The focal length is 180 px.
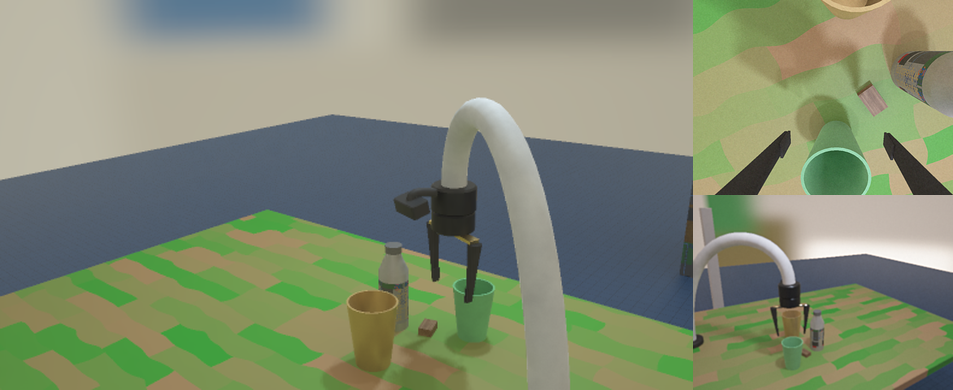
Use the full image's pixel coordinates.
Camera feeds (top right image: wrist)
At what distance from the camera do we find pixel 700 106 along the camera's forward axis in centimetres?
26.9

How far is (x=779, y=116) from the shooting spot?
0.265m

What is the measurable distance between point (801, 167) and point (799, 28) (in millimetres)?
204

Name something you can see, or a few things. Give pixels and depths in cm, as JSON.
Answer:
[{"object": "cup", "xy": [836, 164], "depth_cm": 24.1}, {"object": "block", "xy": [872, 100], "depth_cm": 23.5}]

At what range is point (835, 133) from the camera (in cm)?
20.7

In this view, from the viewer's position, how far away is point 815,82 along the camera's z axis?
249 mm

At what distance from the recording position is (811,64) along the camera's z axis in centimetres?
24.3

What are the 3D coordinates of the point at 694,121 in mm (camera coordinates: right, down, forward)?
(-186, 35, 276)

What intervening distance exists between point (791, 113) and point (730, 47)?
0.118m

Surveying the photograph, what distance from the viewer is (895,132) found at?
25.9 cm

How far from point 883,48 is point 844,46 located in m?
0.052

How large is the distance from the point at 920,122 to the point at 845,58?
144 mm

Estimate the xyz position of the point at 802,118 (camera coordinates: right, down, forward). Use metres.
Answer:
(-0.029, 0.031, 0.264)

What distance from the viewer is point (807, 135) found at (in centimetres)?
27.0

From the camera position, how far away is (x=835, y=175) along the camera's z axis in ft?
0.730
